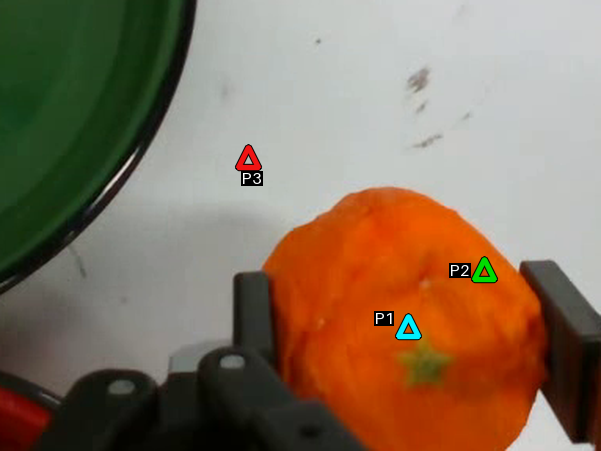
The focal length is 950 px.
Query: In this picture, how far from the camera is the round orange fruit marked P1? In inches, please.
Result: 6.7 inches, roughly.
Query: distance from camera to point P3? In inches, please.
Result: About 11.6 inches from the camera.
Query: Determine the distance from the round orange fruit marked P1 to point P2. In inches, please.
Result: I get 0.8 inches.
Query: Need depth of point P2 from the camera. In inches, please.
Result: Its depth is about 7.1 inches.
